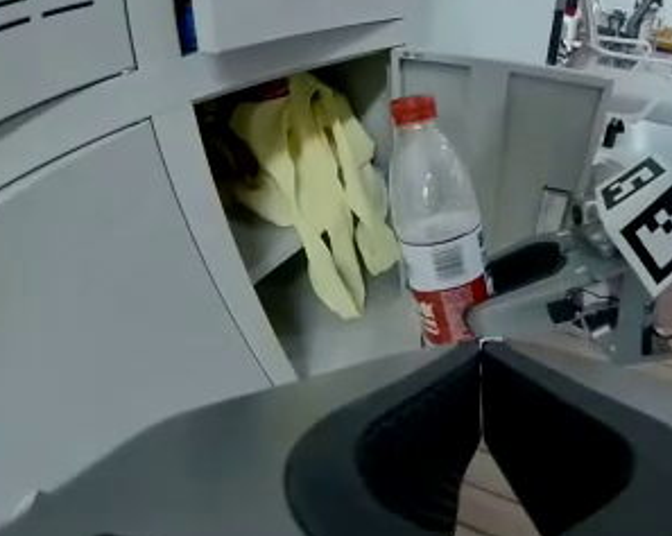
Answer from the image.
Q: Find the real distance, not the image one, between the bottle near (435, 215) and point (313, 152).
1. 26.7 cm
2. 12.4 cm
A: 1. 26.7 cm
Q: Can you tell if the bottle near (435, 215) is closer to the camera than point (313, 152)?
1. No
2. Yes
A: 2. Yes
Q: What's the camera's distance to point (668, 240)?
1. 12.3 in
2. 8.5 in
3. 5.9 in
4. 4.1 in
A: 3. 5.9 in
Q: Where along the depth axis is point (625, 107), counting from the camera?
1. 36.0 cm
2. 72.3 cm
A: 2. 72.3 cm
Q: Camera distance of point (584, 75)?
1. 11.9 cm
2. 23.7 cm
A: 2. 23.7 cm
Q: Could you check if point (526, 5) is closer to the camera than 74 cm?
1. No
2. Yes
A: 2. Yes
